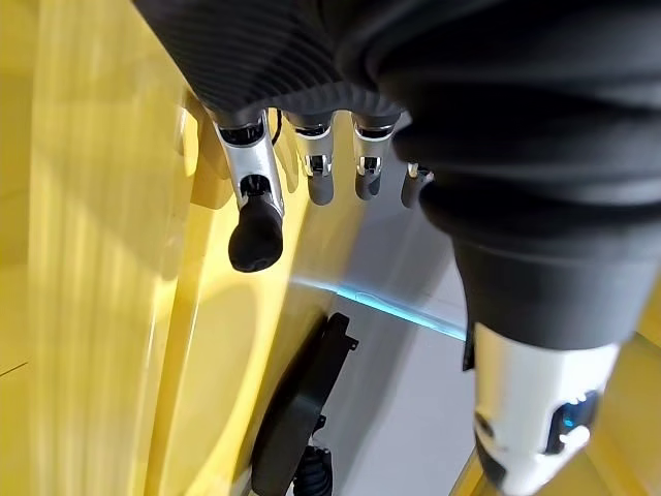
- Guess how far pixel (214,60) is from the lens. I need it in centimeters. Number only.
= 7.4
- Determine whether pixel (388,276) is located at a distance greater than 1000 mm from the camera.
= No.
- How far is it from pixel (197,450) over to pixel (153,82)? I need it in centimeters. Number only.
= 19.8
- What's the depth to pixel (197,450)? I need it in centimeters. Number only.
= 19.9
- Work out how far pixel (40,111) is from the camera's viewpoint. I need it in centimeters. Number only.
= 11.3
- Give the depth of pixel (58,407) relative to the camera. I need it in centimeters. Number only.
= 14.9
